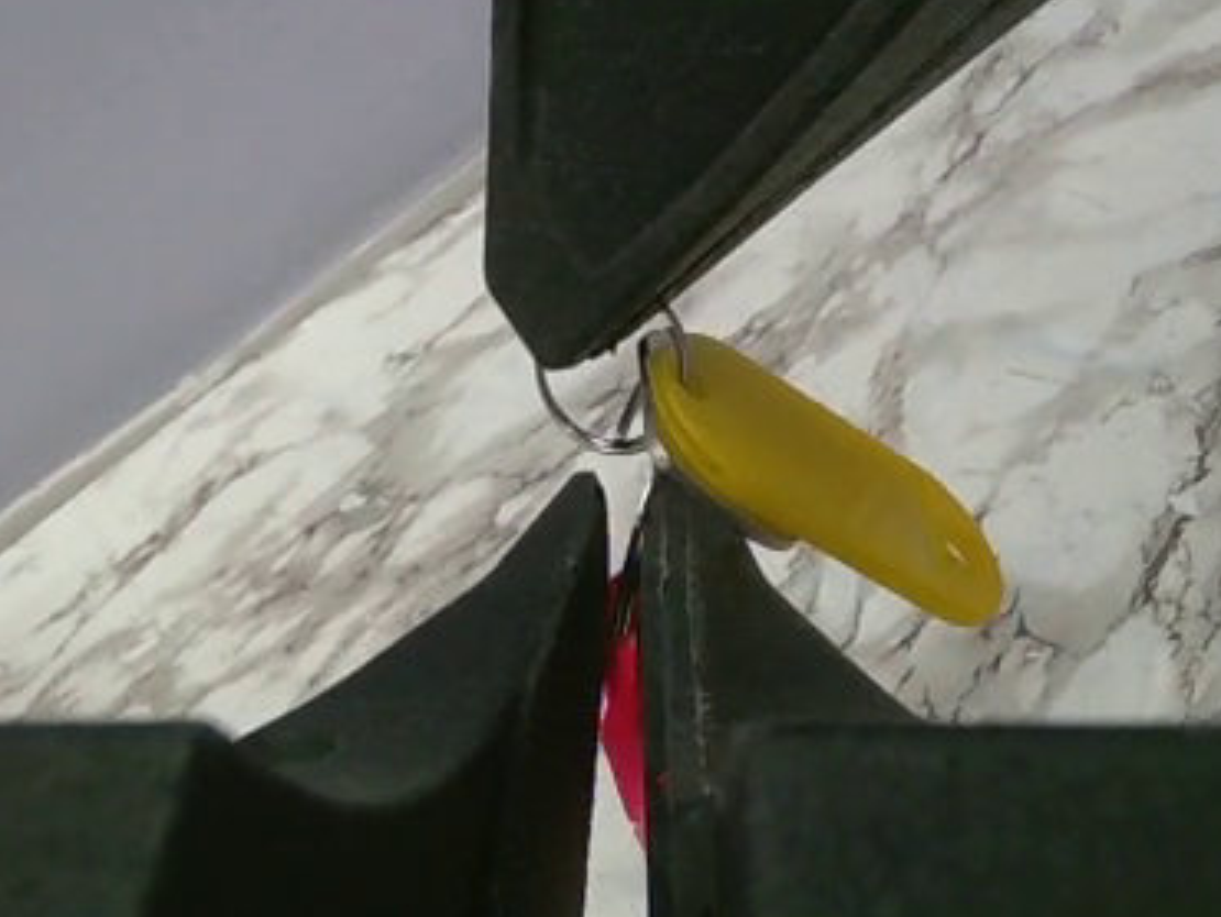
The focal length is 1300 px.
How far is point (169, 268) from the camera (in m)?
0.59
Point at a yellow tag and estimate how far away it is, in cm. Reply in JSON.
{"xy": [796, 473], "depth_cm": 13.6}
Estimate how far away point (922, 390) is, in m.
0.39
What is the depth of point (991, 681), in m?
0.30
